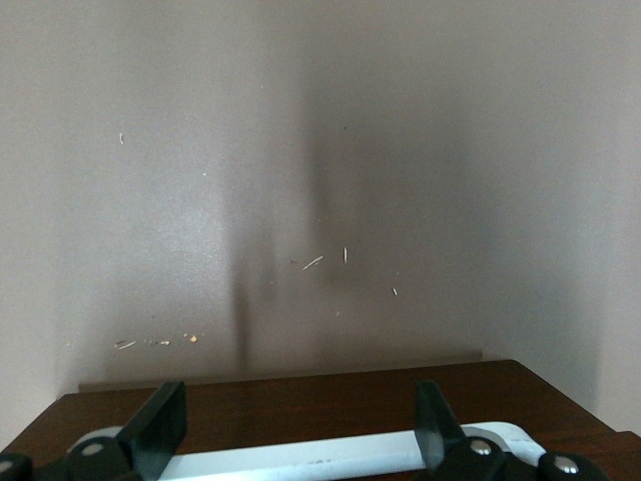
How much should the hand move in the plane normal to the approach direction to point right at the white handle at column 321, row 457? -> 0.9 cm right and 1.9 cm down should do it.
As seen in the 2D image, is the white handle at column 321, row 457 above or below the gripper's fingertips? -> In the 2D image, the white handle at column 321, row 457 is below the gripper's fingertips.
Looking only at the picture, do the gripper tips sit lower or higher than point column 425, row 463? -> In the picture, the gripper tips appear higher than point column 425, row 463.
